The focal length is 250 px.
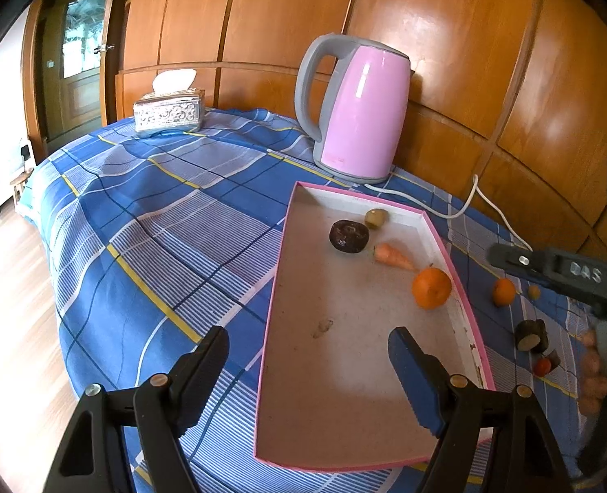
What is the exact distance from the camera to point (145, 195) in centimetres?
29.2

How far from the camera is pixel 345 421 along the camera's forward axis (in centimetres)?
14.0

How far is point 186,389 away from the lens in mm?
64

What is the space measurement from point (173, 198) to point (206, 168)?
99 mm

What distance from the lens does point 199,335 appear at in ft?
0.57

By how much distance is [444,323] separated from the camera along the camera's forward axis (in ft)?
0.72

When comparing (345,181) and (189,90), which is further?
(189,90)

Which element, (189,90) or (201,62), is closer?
(189,90)

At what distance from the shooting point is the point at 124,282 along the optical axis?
190 millimetres

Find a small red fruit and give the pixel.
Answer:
(542, 367)

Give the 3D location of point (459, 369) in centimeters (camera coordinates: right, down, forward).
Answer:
(14.6, 11.3, 18.0)

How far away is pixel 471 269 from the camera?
0.31 m

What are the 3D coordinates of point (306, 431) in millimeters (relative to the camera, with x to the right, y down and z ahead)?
(2, 121, 132)

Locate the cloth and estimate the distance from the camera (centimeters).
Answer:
[147, 229], 24.4 centimeters

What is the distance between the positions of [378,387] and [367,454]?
55 millimetres

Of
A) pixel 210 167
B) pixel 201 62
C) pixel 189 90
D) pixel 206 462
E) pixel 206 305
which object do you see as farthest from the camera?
pixel 201 62

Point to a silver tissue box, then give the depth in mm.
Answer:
(169, 111), 457 mm

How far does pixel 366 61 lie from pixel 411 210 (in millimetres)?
234

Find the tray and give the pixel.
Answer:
(275, 303)

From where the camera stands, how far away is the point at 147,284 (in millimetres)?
194

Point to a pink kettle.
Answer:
(363,107)

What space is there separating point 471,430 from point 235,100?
833mm
